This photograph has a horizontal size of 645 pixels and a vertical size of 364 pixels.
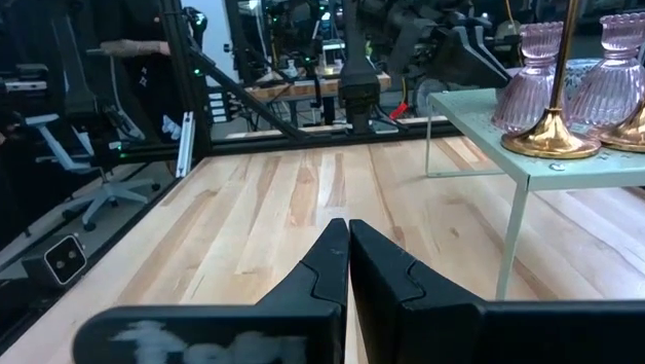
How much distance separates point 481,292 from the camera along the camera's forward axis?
0.312 metres

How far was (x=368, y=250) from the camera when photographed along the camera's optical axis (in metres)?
0.082

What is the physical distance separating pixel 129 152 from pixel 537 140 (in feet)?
2.695

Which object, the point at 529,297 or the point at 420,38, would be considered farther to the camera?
the point at 420,38

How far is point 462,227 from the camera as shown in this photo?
1.347ft

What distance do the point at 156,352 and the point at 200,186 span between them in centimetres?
60.5

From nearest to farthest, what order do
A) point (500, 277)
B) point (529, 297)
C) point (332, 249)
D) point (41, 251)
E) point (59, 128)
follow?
point (332, 249)
point (500, 277)
point (529, 297)
point (41, 251)
point (59, 128)

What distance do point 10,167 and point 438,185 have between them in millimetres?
2550

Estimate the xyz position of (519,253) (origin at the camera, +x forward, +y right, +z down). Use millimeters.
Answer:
(357, 211, 77)

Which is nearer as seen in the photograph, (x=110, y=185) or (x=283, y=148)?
(x=283, y=148)

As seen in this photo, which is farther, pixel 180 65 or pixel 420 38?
pixel 180 65

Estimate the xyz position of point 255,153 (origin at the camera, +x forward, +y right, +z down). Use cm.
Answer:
(74.6, -15.0, -6.3)

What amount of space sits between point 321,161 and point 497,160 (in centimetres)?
41.7

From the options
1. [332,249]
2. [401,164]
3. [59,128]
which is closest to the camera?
[332,249]

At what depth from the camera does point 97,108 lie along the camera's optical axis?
69.7 cm

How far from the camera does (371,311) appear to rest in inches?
3.15

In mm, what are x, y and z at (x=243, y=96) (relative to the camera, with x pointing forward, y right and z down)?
(722, -170, -186)

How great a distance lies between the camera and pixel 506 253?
0.265 meters

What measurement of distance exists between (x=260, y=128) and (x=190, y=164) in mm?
193

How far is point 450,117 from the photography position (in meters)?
0.400

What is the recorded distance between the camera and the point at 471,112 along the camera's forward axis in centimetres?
38.3

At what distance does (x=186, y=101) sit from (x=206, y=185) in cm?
21.8

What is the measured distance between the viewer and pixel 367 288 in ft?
0.272
